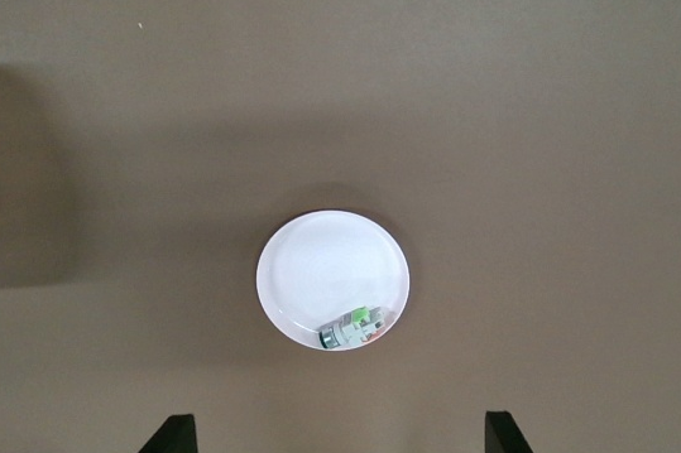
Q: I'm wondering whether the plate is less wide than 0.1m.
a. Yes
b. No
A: b. No
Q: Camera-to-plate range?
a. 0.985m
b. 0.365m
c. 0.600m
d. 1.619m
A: c. 0.600m
